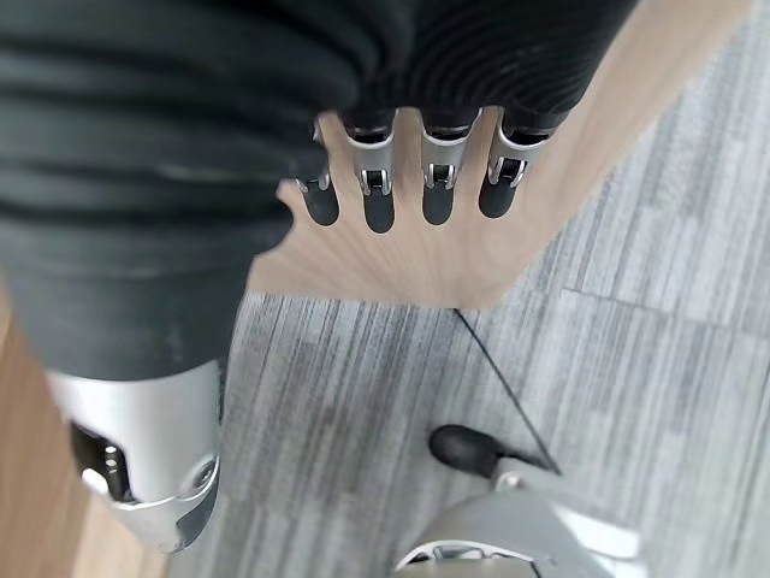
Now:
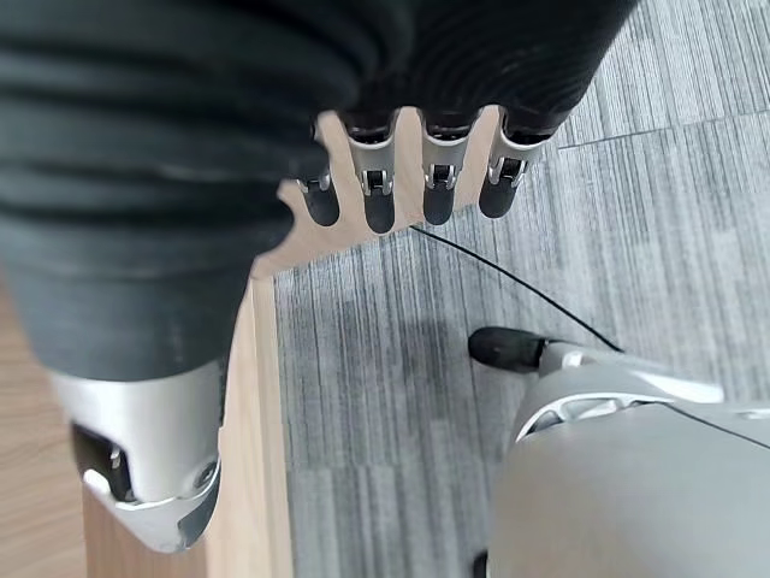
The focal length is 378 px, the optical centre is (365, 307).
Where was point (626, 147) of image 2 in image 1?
[625, 315]
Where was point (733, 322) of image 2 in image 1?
[645, 517]
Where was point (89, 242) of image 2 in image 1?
on the gripper
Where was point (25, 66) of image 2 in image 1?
on the gripper
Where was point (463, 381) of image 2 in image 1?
[387, 466]
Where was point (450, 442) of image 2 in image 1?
[350, 518]
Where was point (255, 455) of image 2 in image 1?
hidden
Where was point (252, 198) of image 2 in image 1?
on the gripper
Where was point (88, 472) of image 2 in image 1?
on the gripper
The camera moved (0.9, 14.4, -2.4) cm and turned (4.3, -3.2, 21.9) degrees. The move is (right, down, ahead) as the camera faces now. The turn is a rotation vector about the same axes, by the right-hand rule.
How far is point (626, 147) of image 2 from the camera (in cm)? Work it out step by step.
In image 1: (625, 315)
Lens distortion: small
Without the rotation = (625, 315) rotated by (-4.3, 3.2, -21.9) degrees = (644, 238)
Parallax in y = 238 - 147 = 91 px
Pixels from centre = 238 - 307 = -69 px
Depth = (focal length * move down - pixels from centre * move ahead) / parallax = (378 * 14.4 - (-69) * (-2.4)) / 91 = (5443.2 - 165.6) / 91 = 5277.6 / 91 = 58.0 cm
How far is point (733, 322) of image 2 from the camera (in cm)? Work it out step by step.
In image 1: (645, 517)
Lens distortion: small
Without the rotation = (645, 517) rotated by (-4.3, 3.2, -21.9) degrees = (760, 430)
Parallax in y = 430 - 322 = 108 px
Pixels from centre = 430 - 307 = 123 px
Depth = (focal length * move down - pixels from centre * move ahead) / parallax = (378 * 14.4 - 123 * (-2.4)) / 108 = (5443.2 - (-295.2)) / 108 = 5738.4 / 108 = 53.1 cm
